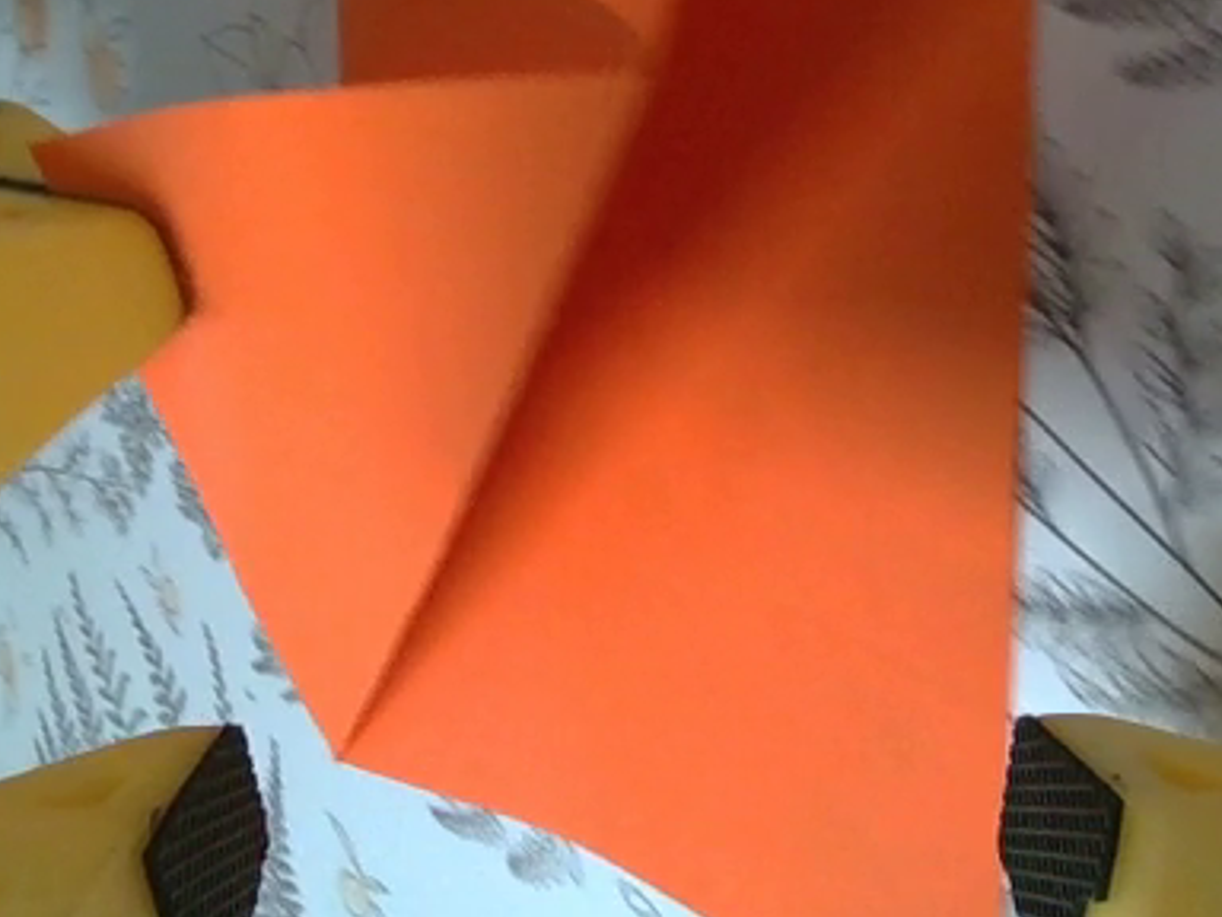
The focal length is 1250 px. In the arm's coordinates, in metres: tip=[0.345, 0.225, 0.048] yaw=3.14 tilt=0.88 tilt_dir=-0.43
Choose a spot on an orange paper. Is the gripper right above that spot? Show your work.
Orange paper: at (587, 383)
Spot straight below the gripper: (910, 651)
Offset right in the picture ≈ -0.037 m
Offset up in the picture ≈ 0.022 m
Picture right, in the arm's axes = (cos(yaw), sin(yaw)) = (cos(3.14), sin(3.14)) = (-1.000, 0.002)
Picture up, in the arm's axes = (-sin(yaw), cos(yaw)) = (-0.002, -1.000)
Move = offset right × picture right + offset up × picture up = -0.037 × (-1.000, 0.002) + 0.022 × (-0.002, -1.000) = (0.037, -0.022) m
Goal = tip + move = (0.345, 0.225) + (0.037, -0.022) = (0.382, 0.203) m
Length of the move = √(0.037² + (-0.022)²) = 0.043 m
Lined up (within 0.02 m)? 0.043 ≥ 0.02, so no
